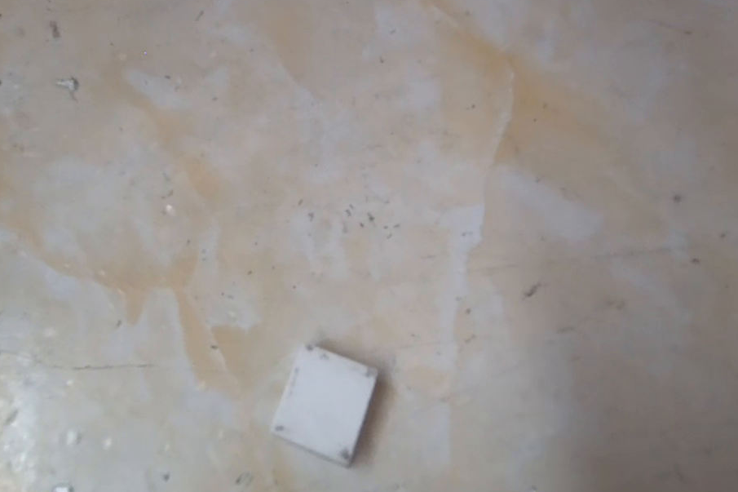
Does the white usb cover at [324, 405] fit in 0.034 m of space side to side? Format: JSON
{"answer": true}
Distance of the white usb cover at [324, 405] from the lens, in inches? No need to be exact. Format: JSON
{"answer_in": 4}
